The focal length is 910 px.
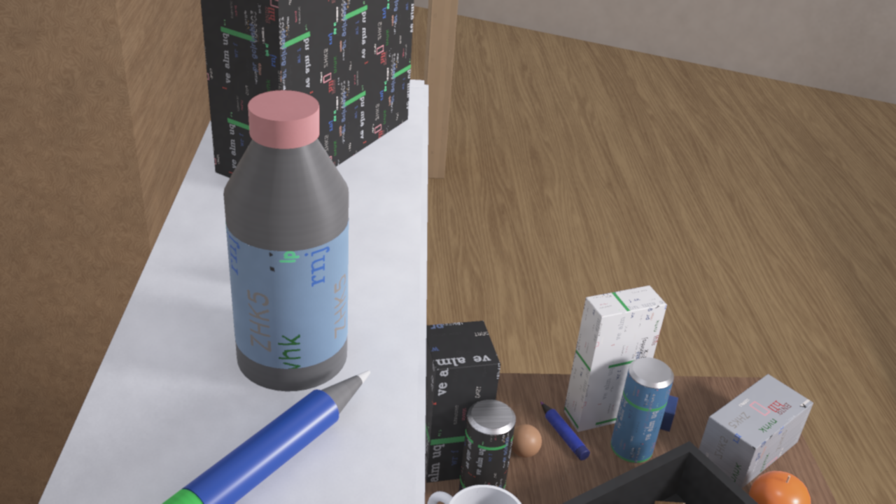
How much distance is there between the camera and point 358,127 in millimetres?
638

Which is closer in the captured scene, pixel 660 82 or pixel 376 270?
pixel 376 270

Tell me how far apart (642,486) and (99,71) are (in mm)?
985

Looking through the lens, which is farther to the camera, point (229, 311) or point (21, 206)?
point (21, 206)

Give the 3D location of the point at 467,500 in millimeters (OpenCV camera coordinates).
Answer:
(21, 259, 946)

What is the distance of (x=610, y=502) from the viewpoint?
100.4 centimetres

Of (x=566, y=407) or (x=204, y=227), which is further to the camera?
(x=566, y=407)

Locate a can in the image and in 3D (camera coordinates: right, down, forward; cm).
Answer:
[487, 444], at (4.3, 20.8, 98.1)

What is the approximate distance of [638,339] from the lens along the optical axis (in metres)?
1.103

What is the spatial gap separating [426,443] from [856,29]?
3.567 m

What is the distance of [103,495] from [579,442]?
814 mm

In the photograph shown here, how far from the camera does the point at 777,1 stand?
13.026 feet

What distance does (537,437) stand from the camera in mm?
1105

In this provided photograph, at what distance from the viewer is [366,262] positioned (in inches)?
21.26

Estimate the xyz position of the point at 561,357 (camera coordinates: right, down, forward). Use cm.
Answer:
(30.4, 28.3, 244.4)

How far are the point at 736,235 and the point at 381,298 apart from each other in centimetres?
269.4

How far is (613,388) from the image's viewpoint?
3.737 ft

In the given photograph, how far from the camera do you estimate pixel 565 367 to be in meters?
2.412
